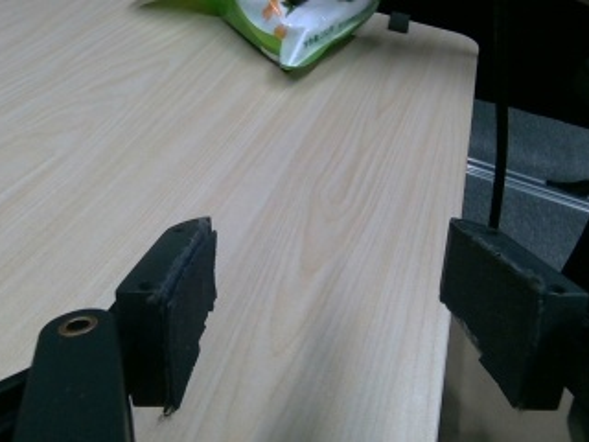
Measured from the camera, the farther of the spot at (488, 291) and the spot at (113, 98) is the spot at (113, 98).
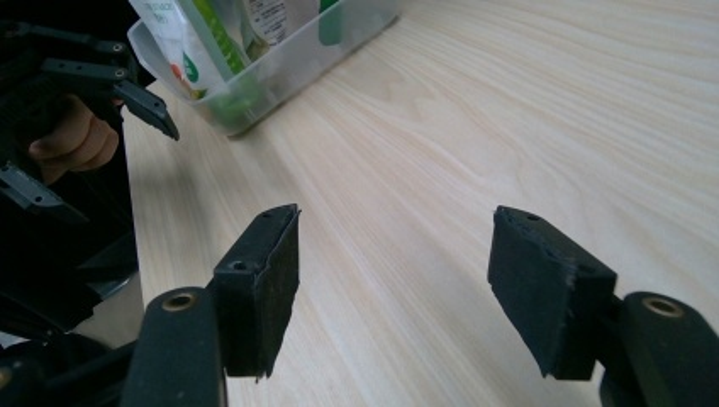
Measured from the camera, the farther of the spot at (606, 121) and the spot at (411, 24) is the spot at (411, 24).
